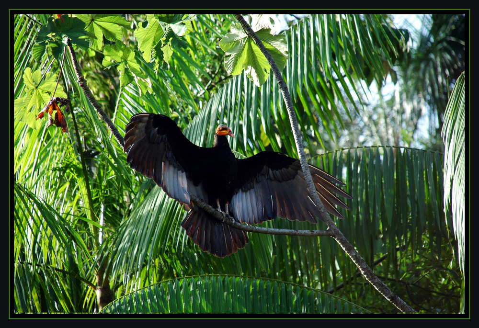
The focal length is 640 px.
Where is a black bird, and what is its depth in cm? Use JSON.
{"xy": [225, 182], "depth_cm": 412.0}
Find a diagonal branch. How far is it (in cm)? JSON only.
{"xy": [311, 186], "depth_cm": 365.8}
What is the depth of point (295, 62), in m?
4.696
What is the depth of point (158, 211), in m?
4.484
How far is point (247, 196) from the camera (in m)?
4.307
